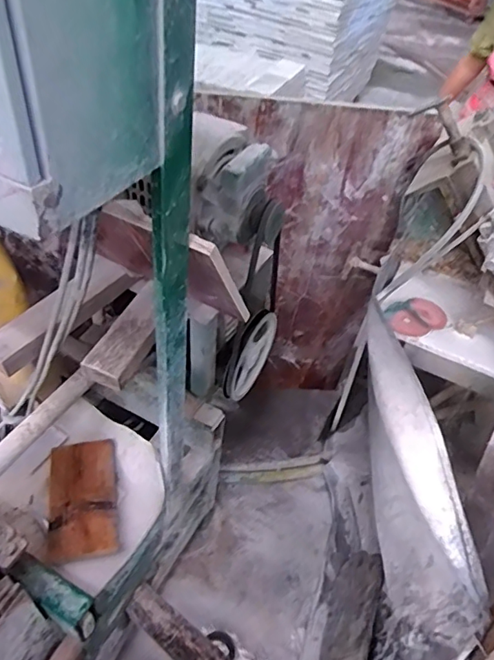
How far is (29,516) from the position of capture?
37.14 inches

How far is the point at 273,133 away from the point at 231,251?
26.5 cm

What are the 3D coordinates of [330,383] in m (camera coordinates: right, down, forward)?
(0.286, 0.183, 1.731)

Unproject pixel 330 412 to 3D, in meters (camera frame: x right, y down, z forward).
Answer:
(0.281, 0.275, 1.680)

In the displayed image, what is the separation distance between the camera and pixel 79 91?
0.385m

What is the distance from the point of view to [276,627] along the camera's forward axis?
1.230 meters

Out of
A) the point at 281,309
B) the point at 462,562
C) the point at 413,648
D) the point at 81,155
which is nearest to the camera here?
the point at 81,155

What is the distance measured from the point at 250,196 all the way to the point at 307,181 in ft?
1.201

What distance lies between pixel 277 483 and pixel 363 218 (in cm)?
78.9

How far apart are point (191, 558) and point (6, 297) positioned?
85.7 cm

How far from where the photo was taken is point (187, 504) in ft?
3.544

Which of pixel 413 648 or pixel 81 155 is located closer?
pixel 81 155

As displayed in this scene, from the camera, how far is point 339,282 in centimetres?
141.7

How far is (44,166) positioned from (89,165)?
4.2cm

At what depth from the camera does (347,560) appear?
1.324 metres

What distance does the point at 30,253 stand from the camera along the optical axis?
1.254m

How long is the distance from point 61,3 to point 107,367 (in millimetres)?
529

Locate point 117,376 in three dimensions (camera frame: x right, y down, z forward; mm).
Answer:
(-201, 73, 784)

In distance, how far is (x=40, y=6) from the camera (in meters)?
0.340

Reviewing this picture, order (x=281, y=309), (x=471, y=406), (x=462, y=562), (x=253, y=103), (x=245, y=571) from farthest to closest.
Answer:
(x=471, y=406) → (x=281, y=309) → (x=245, y=571) → (x=253, y=103) → (x=462, y=562)

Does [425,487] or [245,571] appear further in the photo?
[245,571]

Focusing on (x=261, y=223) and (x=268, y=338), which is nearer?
(x=261, y=223)

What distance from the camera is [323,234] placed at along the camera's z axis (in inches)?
50.81
